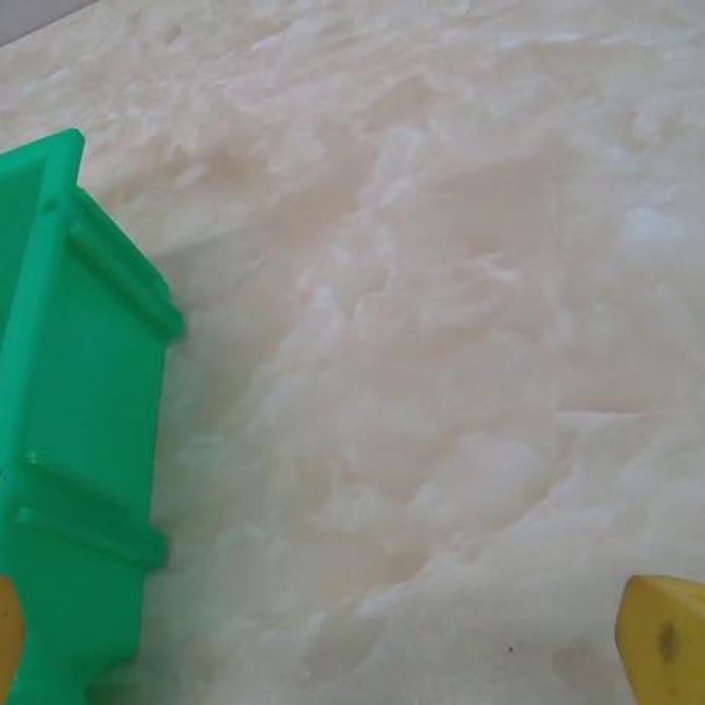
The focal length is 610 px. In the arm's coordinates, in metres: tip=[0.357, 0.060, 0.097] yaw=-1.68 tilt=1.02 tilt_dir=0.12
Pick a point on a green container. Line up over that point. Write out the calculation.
Green container: at (54, 387)
Where the gripper would land: (433, 660)
Gap right in the image: about -0.087 m
Gap up in the image: about 0.068 m
Image right, in the arm's axes = (cos(yaw), sin(yaw)) = (cos(-1.68), sin(-1.68)) = (-0.109, -0.994)
Image up, in the arm's axes = (-sin(yaw), cos(yaw)) = (0.994, -0.109)
Move = gap right * image right + gap up * image up = -0.087 * (-0.109, -0.994) + 0.068 * (0.994, -0.109) = (0.077, 0.079) m
Goal = tip + move = (0.357, 0.060) + (0.077, 0.079) = (0.434, 0.139) m
Length of the move = sqrt(0.077^2 + 0.079^2) = 0.110 m
Lined up already (within 0.02 m)? 0.110 >= 0.02, so no
